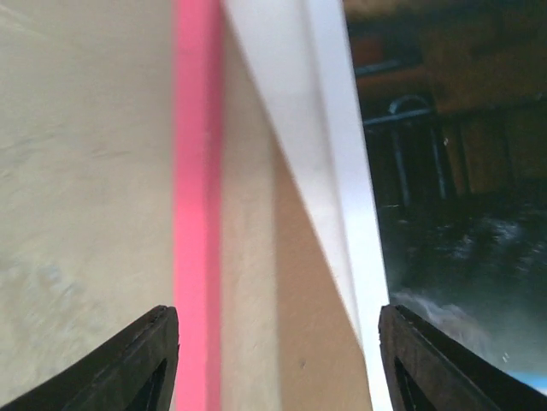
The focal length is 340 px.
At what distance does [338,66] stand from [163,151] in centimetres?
11.7

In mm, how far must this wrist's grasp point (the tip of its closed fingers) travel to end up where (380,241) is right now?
94

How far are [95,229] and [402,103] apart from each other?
8.34 inches

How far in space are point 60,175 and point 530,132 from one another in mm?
285

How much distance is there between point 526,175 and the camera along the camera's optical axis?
150 mm

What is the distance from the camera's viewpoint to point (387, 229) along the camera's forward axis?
0.557 feet

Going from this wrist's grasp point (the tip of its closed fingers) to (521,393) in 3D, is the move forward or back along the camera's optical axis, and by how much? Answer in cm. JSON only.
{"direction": "back", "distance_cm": 4.4}

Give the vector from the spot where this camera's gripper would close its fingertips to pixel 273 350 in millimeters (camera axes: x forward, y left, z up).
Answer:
(102, 2, -51)

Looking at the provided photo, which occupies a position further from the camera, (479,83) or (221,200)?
(221,200)

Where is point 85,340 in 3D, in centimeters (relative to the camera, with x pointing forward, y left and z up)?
(24.3, 13.9, -9.8)

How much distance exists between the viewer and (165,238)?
0.215m

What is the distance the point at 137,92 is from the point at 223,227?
0.104 metres

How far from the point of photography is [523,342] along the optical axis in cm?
15.4

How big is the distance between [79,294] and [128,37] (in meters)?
0.181

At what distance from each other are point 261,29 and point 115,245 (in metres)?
0.167

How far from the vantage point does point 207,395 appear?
19.5cm

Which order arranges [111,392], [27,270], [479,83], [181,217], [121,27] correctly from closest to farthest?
[111,392] < [479,83] < [181,217] < [121,27] < [27,270]

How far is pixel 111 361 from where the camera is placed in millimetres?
63

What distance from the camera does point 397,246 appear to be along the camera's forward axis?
0.169 meters

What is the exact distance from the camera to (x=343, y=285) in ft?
0.586

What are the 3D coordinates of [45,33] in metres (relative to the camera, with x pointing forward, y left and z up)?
(0.235, 0.163, 0.123)

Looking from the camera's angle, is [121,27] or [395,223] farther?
[121,27]

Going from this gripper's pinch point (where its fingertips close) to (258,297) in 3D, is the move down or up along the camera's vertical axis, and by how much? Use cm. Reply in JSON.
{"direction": "down", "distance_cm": 2.0}

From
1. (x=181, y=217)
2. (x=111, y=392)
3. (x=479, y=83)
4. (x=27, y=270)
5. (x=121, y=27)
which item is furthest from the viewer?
(x=27, y=270)

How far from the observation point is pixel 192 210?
0.189 m

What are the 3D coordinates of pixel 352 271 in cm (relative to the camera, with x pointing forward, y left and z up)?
(17.7, -4.1, -3.4)

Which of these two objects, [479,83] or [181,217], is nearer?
[479,83]
